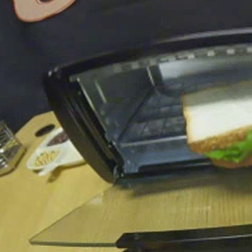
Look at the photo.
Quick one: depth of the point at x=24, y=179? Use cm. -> ~56.5 centimetres.
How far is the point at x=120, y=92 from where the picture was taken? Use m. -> ~0.364 metres.
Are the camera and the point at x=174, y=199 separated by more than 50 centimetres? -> No.
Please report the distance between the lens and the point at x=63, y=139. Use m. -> ~0.664 metres.
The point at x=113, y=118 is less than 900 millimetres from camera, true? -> Yes.
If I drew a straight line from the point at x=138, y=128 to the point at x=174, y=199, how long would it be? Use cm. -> ~12.7 centimetres.
